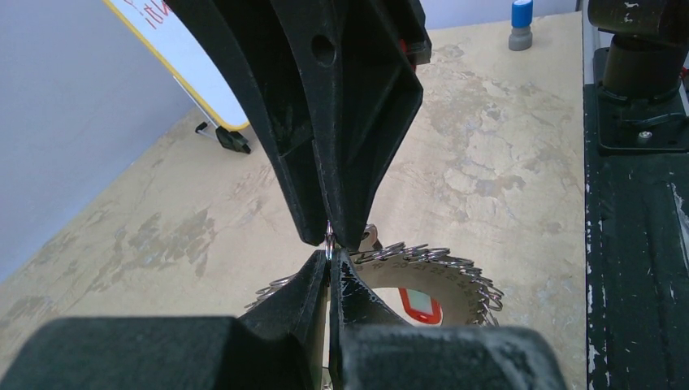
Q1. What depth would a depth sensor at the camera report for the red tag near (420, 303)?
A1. 194 mm

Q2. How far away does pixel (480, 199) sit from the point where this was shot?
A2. 349 mm

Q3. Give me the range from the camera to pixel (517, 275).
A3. 285 mm

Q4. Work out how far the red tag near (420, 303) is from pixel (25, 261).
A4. 611 mm

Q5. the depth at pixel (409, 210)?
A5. 366 mm

